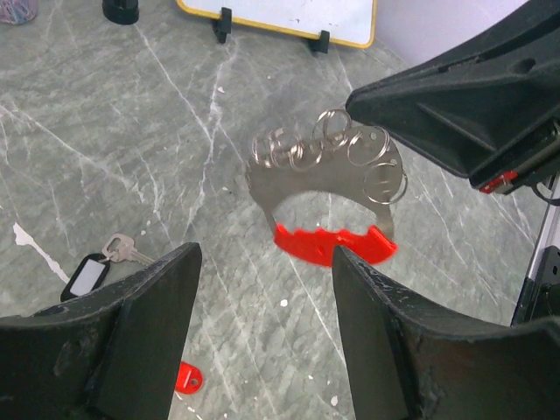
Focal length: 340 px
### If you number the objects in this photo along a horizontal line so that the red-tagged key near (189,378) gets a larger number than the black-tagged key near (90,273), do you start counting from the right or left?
left

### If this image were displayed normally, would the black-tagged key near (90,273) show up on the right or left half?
left

